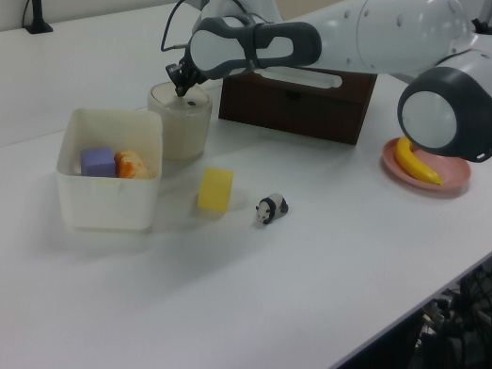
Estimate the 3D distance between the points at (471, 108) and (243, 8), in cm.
45.9
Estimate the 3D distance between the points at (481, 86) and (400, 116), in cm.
9.4
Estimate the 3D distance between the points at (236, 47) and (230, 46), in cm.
1.3
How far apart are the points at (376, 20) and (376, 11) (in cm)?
1.2
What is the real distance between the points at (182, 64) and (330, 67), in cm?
40.5
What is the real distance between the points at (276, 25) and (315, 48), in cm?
7.1
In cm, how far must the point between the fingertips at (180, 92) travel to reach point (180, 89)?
2.4
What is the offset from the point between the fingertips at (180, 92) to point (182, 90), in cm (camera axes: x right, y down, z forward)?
0.7, -0.2, -2.5
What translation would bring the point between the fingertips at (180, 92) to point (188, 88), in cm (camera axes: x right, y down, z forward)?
1.9, -0.8, -2.6
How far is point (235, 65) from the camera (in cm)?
87.9
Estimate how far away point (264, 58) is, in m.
0.833
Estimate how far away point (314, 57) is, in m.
0.785
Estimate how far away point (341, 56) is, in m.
0.771
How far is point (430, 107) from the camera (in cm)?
62.7
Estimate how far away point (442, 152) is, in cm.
64.7
